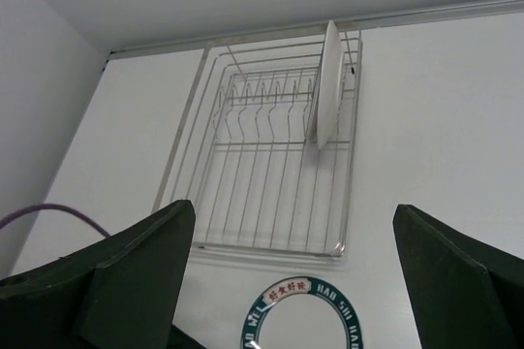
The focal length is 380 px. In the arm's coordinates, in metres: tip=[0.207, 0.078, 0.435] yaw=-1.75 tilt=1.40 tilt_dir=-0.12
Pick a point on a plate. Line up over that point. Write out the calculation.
Plate: at (330, 83)
Where the gripper would land: (402, 331)
Gap right in the image ≈ -0.044 m
Gap up in the image ≈ 0.325 m
Image right, in the arm's axes = (cos(yaw), sin(yaw)) = (cos(-1.75), sin(-1.75)) = (-0.178, -0.984)
Image up, in the arm's axes = (-sin(yaw), cos(yaw)) = (0.984, -0.178)
Move = gap right × image right + gap up × image up = -0.044 × (-0.178, -0.984) + 0.325 × (0.984, -0.178) = (0.328, -0.015) m
Target = tip + move = (0.207, 0.078) + (0.328, -0.015) = (0.535, 0.063) m
Distance to move = √(0.328² + (-0.015)²) = 0.328 m
Lined up to begin with (within 0.02 m)? 0.328 ≥ 0.02, so no
